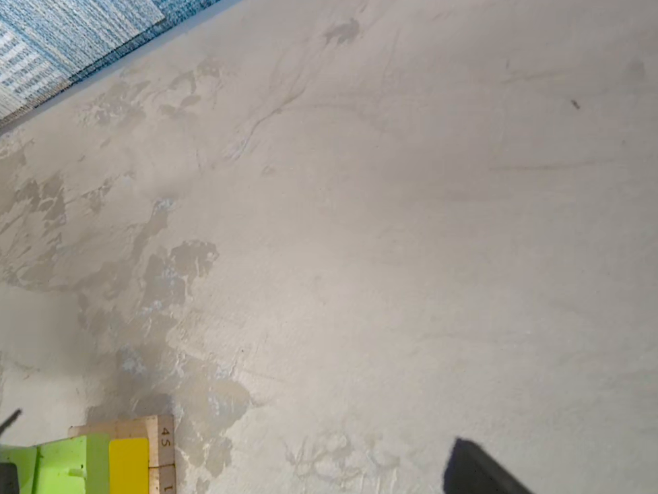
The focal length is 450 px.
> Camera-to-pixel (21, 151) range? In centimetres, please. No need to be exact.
40
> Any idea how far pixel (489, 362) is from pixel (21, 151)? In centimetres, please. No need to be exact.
44
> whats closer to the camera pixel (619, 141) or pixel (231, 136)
pixel (619, 141)
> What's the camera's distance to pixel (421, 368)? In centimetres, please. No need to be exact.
22
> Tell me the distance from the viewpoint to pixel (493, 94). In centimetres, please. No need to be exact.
25
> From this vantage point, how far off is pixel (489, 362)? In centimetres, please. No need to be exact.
22
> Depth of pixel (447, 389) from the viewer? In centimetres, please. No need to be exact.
22
